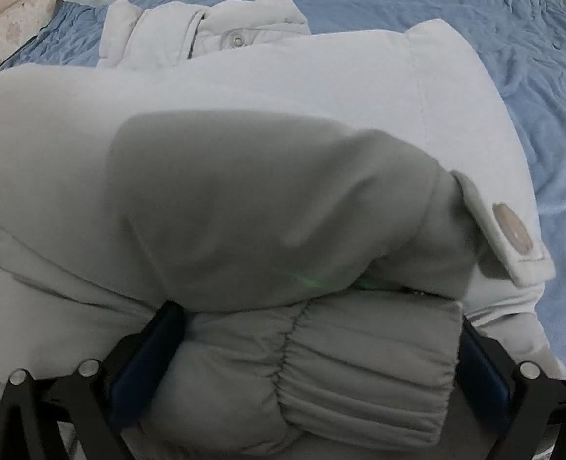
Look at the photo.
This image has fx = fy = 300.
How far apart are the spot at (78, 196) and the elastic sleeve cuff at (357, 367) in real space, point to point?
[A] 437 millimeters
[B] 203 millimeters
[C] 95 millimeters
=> C
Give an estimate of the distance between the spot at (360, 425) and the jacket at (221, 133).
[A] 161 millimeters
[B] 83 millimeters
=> B
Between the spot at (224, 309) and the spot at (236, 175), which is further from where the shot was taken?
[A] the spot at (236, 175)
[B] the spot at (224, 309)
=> B
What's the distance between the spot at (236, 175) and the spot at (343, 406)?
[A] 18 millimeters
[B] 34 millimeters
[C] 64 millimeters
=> C
